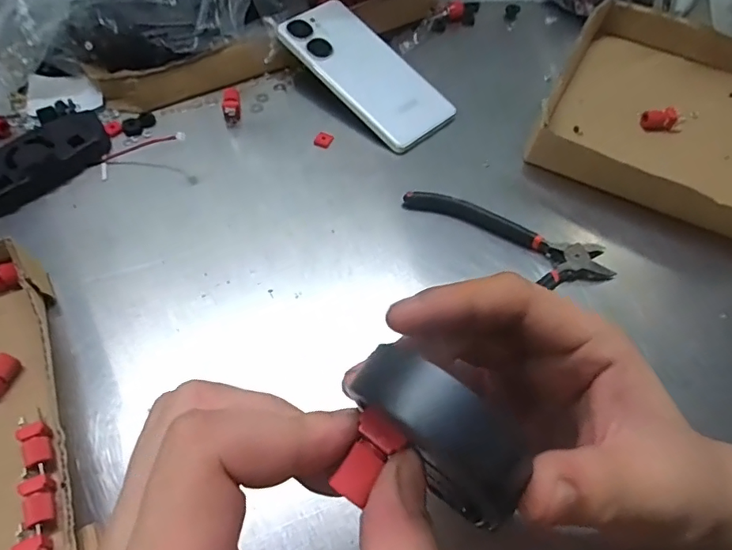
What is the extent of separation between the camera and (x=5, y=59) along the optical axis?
42.7cm

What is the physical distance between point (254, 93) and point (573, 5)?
35.4cm

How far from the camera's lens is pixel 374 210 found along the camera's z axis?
386 millimetres

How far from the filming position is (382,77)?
45.0 cm

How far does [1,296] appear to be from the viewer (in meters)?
0.317

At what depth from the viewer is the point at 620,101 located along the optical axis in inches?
18.52

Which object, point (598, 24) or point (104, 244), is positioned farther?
point (598, 24)

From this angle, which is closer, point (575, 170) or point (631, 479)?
point (631, 479)

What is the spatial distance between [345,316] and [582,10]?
0.447m

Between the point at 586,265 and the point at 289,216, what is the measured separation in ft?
0.699

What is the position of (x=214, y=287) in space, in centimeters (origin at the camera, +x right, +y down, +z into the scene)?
(-10.3, 0.9, 33.4)

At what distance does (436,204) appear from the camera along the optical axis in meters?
0.385

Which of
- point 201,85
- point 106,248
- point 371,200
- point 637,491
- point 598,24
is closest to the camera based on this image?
point 637,491

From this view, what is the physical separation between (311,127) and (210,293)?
0.600 ft

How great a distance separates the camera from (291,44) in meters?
0.444

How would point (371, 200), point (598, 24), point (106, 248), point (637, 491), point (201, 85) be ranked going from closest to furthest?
point (637, 491) → point (106, 248) → point (371, 200) → point (201, 85) → point (598, 24)

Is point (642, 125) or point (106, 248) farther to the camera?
point (642, 125)

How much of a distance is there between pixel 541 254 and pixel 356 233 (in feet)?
0.437

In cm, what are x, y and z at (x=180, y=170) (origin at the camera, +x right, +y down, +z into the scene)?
(-14.9, -8.4, 39.9)

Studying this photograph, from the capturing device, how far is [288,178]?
15.76 inches

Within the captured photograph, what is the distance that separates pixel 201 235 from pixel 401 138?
182 mm

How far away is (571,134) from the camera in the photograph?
452mm

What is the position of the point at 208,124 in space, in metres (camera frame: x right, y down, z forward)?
(-0.135, -0.128, 0.428)
